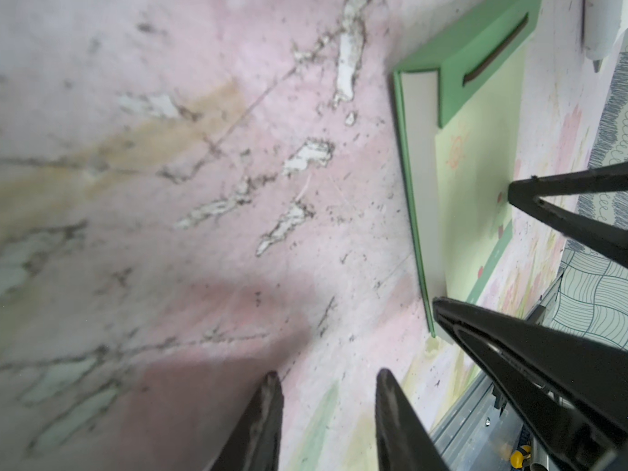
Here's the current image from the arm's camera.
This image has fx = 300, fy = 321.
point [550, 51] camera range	8.2 inches
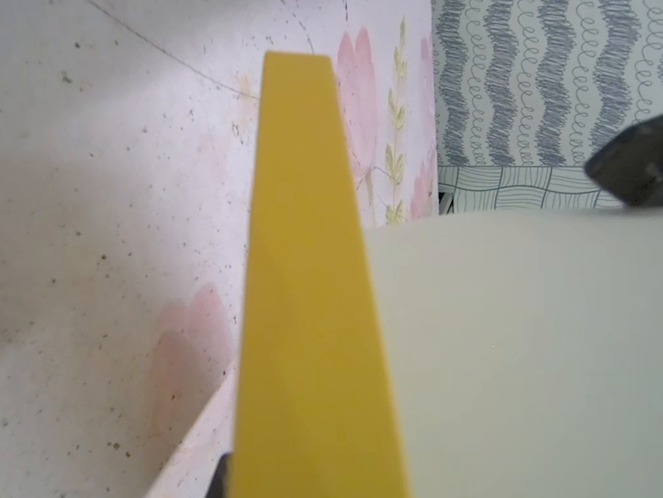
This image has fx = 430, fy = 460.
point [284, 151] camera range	2.6 inches
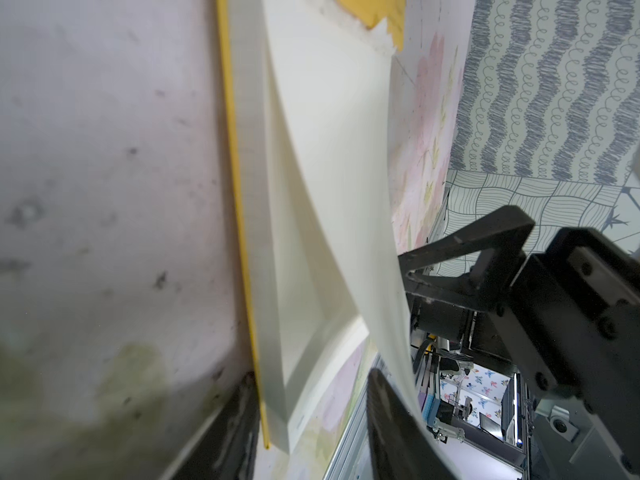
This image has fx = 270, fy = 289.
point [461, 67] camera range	15.4 inches
